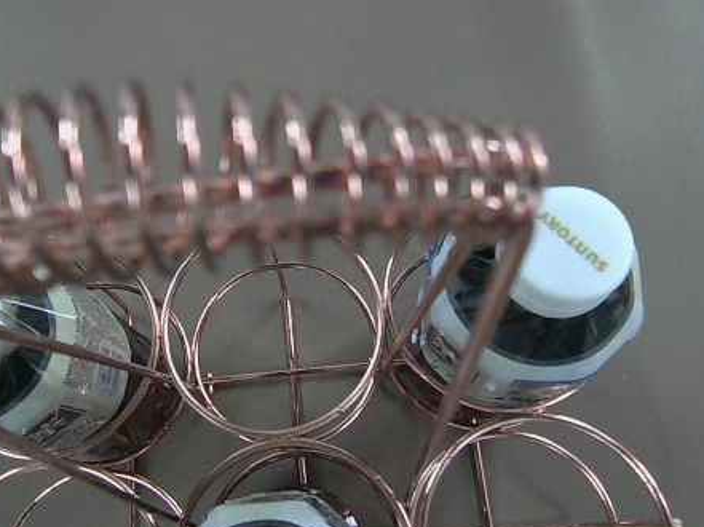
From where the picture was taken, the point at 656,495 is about 36.4 cm away.
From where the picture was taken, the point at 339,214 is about 10.5 cm away.
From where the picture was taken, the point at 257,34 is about 45.6 cm away.
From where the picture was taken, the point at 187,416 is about 37.9 cm away.
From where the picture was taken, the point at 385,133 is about 43.1 cm away.
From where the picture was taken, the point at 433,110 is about 43.9 cm away.
